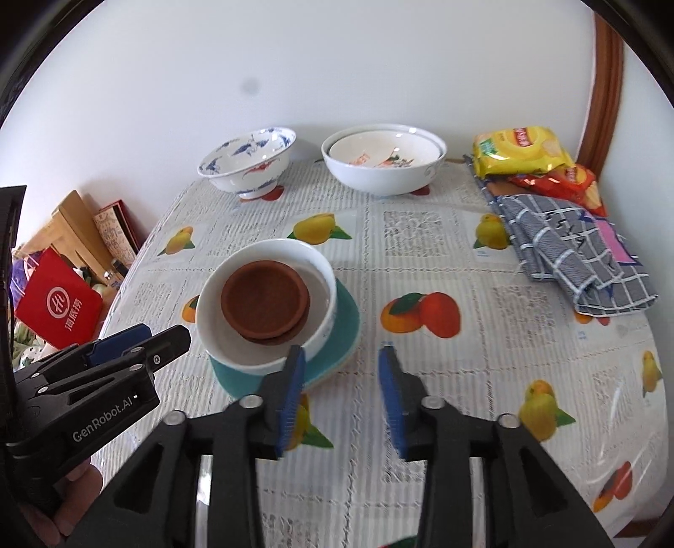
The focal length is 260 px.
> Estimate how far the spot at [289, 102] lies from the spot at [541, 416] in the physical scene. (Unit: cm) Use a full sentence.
distance from the spot at [541, 416] to the spot at [289, 102] is roughly 60.6 cm
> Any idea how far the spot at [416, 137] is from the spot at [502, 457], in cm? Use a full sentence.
In the real scene, the spot at [416, 137] and the spot at [502, 457] are separated by 47.0 cm, point to point.
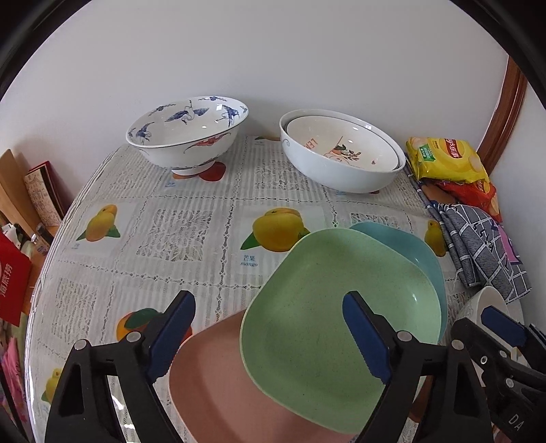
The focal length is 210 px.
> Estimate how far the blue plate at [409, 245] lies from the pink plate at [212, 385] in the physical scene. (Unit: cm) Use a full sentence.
distance from the pink plate at [212, 385] to the blue plate at [409, 245] is roughly 25.6 cm
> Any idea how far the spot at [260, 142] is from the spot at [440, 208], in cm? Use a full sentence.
In the real scene, the spot at [260, 142] and the spot at [440, 208] are separated by 33.6 cm, point to point.
